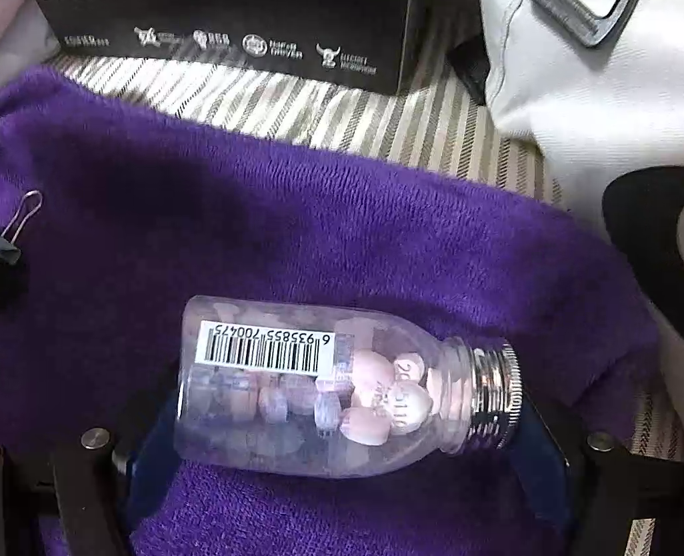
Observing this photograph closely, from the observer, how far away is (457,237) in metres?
0.103

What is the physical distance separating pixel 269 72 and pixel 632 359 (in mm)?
180

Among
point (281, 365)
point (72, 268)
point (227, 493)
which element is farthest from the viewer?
point (72, 268)

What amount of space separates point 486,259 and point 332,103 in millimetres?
102

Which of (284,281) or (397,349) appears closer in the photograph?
(397,349)

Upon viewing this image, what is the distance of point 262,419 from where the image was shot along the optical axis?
0.085 metres

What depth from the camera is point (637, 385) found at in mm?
86

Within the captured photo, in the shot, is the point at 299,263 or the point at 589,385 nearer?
the point at 589,385

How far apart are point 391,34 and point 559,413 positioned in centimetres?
13.6

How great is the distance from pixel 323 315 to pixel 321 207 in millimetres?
32

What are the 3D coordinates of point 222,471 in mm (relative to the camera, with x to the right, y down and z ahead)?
(-36, 59, 112)

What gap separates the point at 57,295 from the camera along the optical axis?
0.430ft

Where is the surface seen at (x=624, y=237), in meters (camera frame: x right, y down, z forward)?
(0.078, -0.010, 0.093)

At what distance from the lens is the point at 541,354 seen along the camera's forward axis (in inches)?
3.96

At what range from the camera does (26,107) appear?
129 mm

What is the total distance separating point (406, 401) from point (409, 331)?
17 mm

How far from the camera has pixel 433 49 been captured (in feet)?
0.574

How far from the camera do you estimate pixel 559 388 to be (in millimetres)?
95

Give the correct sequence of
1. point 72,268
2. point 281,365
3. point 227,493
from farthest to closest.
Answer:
point 72,268, point 227,493, point 281,365

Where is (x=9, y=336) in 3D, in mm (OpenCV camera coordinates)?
(-136, 27, 126)

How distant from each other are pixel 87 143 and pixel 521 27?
0.150 metres

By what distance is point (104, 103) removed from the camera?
13.1 cm

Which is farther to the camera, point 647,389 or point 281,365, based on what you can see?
point 647,389
